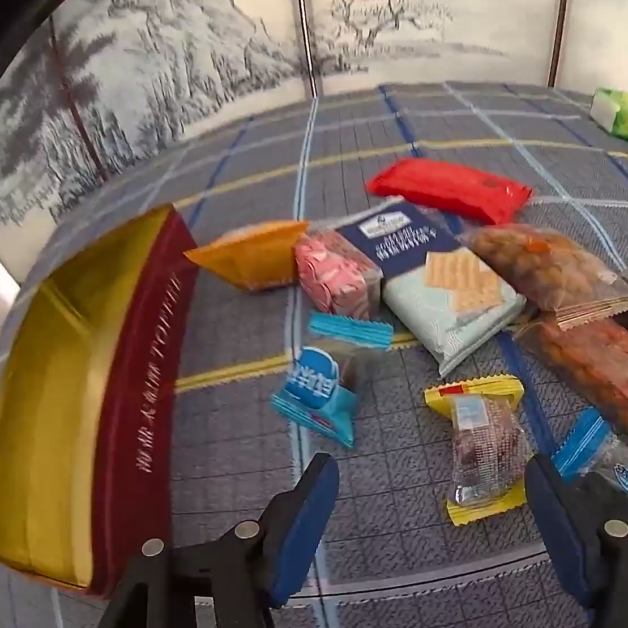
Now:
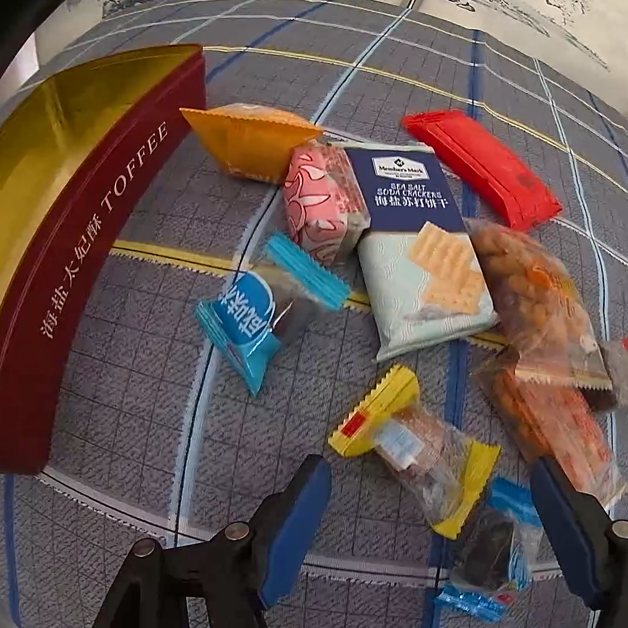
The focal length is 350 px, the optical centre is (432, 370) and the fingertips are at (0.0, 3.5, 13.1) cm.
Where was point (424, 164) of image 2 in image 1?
[402, 211]
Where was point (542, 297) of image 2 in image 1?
[548, 259]
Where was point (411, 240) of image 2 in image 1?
[423, 271]
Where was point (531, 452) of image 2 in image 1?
[593, 390]
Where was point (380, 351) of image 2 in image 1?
[440, 368]
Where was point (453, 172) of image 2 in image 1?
[428, 207]
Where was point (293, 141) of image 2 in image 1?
[290, 240]
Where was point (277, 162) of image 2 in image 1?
[285, 263]
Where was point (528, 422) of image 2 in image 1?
[580, 363]
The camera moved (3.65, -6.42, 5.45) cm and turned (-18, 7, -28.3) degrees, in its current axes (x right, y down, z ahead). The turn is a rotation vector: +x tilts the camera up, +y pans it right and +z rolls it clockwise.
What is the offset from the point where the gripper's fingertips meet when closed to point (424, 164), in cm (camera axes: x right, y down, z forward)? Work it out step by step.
In image 1: (402, 211)
Lens distortion: too large to triangulate
Depth by eye ≈ 16.7 cm
Right of the camera ≈ -0.4 cm
Down from the camera ≈ -11.2 cm
From the fingertips = (right, down, depth) - fingertips = (-0.4, -11.2, 16.7) - (0.0, 3.5, 13.1) = (-0.4, -14.7, 3.6) cm
Would closing now pinch that exact spot? no
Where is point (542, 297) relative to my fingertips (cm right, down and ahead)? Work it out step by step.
In image 1: (548, 259)
Lens distortion: small
Corrected for the turn = (548, 259) rotated by (18, -7, 28.3) degrees = (585, 203)
Shift in y = 203 - 297 = -94 px
Pixels from centre = 203 - 370 = -167 px
Depth = (focal length · move down - pixels from centre · move ahead) / shift = (350 · (-6.42) - (-167) · 5.45) / (-94) = (-2247 - (-910.15)) / (-94) = -1336.85 / (-94) = 14.2 cm
Right of the camera ≈ 4.7 cm
Down from the camera ≈ -3.1 cm
From the fingertips = (right, down, depth) - fingertips = (4.7, -3.1, 14.2) - (0.0, 3.5, 13.1) = (4.7, -6.6, 1.1) cm
Would closing now pinch that exact spot? no
